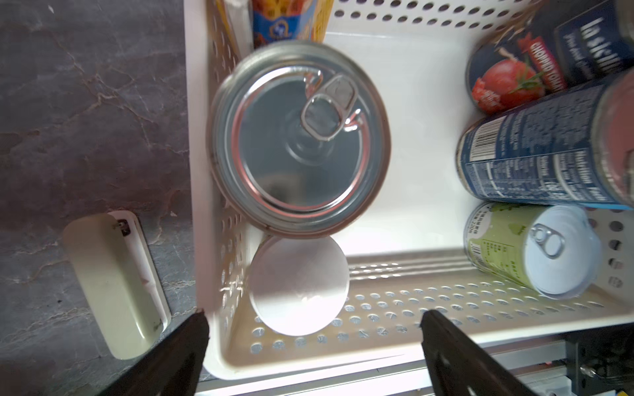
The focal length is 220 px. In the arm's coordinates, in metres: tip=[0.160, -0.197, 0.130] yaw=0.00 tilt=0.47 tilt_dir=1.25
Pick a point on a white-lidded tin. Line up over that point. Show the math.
White-lidded tin: at (298, 284)
Going straight down, the gripper lands at: (302, 277)
Offset right in the image ≈ -0.002 m
Offset up in the image ≈ -0.004 m
Image right, in the arm's axes = (cos(yaw), sin(yaw)) = (cos(0.00), sin(0.00)) = (1.000, 0.000)
Image up, in the arm's axes = (-sin(yaw), cos(yaw)) = (0.000, 1.000)
Move = offset right × image right + offset up × image up = -0.002 × (1.000, 0.000) + (-0.004) × (0.000, 1.000) = (-0.002, -0.004) m
Goal = tip + move = (0.160, -0.197) + (-0.002, -0.004) = (0.158, -0.201) m
Distance to move = √((-0.002)² + (-0.004)²) = 0.004 m
Lined up already (within 0.02 m)? 0.004 < 0.02, so yes
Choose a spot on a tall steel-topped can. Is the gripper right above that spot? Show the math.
Tall steel-topped can: at (300, 137)
Going straight down, the gripper lands at: (302, 277)
Offset right in the image ≈ -0.003 m
Offset up in the image ≈ 0.077 m
Image right, in the arm's axes = (cos(yaw), sin(yaw)) = (cos(0.00), sin(0.00)) = (1.000, 0.000)
Image up, in the arm's axes = (-sin(yaw), cos(yaw)) = (0.000, 1.000)
Move = offset right × image right + offset up × image up = -0.003 × (1.000, 0.000) + 0.077 × (0.000, 1.000) = (-0.003, 0.077) m
Goal = tip + move = (0.160, -0.197) + (-0.003, 0.077) = (0.157, -0.120) m
Distance to move = √((-0.003)² + 0.077²) = 0.077 m
Lined up (within 0.02 m)? 0.077 ≥ 0.02, so no
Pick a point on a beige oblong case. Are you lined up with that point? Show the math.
Beige oblong case: at (113, 281)
Going straight down, the gripper lands at: (302, 277)
Offset right in the image ≈ -0.133 m
Offset up in the image ≈ -0.007 m
Image right, in the arm's axes = (cos(yaw), sin(yaw)) = (cos(0.00), sin(0.00)) = (1.000, 0.000)
Image up, in the arm's axes = (-sin(yaw), cos(yaw)) = (0.000, 1.000)
Move = offset right × image right + offset up × image up = -0.133 × (1.000, 0.000) + (-0.007) × (0.000, 1.000) = (-0.133, -0.007) m
Goal = tip + move = (0.160, -0.197) + (-0.133, -0.007) = (0.027, -0.204) m
Distance to move = √((-0.133)² + (-0.007)²) = 0.133 m
Lined up (within 0.02 m)? 0.133 ≥ 0.02, so no
